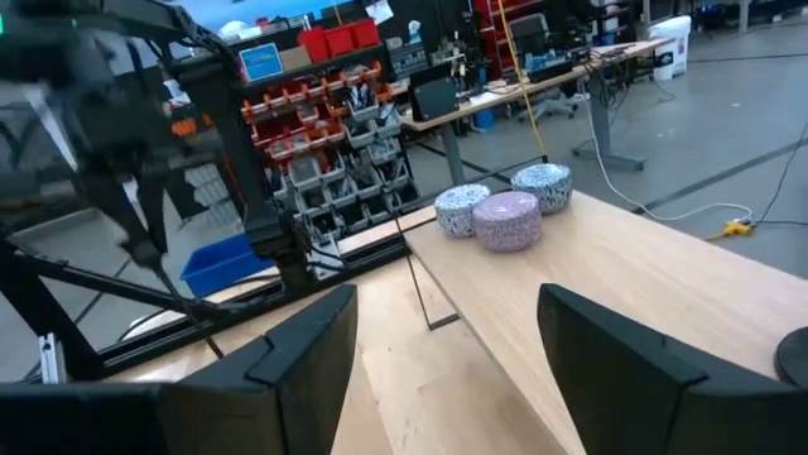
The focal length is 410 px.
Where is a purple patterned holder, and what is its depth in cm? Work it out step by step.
Location: (506, 214)
Edge pixels: (474, 222), (540, 222)
Span in the image = 540 - 474 = 66 px
True span ≈ 6.1 cm
Distance = focal length * true span / span in the image = 410 * 6.1 / 66 = 37.9 cm
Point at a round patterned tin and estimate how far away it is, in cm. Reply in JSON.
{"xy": [458, 200], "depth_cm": 43.1}
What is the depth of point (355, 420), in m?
0.45
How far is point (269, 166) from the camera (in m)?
2.41
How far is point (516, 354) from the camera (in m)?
0.27
